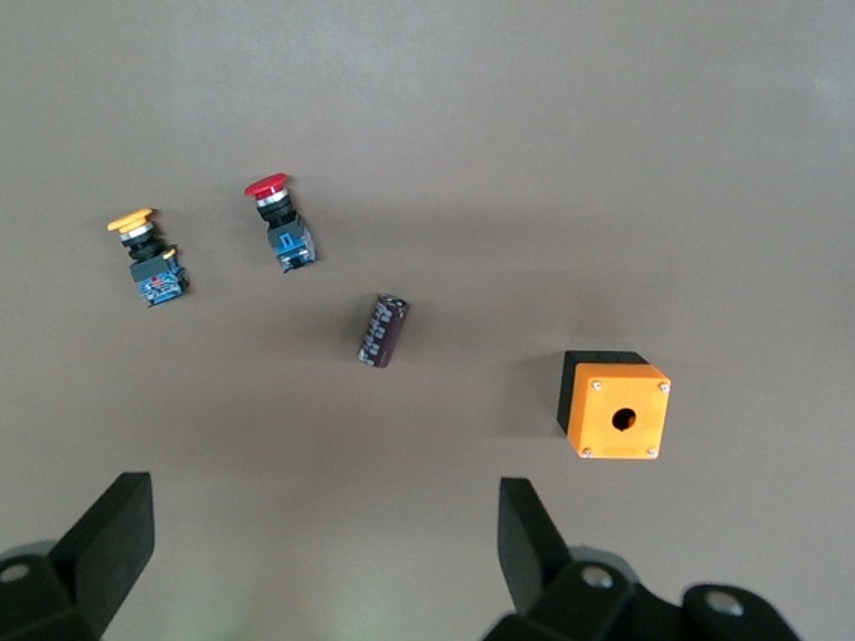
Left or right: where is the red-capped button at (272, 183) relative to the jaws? Left
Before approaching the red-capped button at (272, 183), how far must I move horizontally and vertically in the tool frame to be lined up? 66 mm left, 98 mm up
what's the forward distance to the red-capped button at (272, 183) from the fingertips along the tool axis 334 mm
